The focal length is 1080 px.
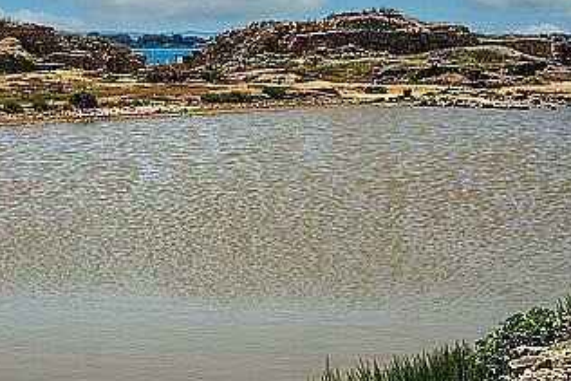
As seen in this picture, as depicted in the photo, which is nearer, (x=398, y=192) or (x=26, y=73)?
(x=398, y=192)

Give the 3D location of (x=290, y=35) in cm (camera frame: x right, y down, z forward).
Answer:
(26, -911, 6297)

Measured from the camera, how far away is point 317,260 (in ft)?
45.9

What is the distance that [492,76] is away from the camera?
51.5 m

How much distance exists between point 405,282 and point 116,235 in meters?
5.21

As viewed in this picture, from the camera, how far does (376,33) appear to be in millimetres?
61667

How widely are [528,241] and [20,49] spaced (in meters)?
43.3

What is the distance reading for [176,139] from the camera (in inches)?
1214

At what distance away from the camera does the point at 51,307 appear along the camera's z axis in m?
11.8

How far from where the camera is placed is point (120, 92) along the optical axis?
141ft

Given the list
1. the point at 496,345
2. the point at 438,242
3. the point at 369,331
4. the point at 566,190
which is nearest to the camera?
the point at 496,345

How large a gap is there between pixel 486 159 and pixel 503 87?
973 inches

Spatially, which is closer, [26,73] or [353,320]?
[353,320]

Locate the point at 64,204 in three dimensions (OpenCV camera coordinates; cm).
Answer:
(-392, 25, 1914)

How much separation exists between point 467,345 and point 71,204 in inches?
448

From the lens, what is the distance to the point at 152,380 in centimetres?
926

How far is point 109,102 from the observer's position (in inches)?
1572

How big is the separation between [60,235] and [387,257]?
510 centimetres

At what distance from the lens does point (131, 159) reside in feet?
85.1

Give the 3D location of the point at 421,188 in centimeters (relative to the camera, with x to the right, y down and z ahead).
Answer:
(265, -4, 2092)

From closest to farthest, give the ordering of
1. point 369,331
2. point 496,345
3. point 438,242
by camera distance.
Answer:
point 496,345 → point 369,331 → point 438,242

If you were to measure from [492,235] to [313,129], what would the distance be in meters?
19.0
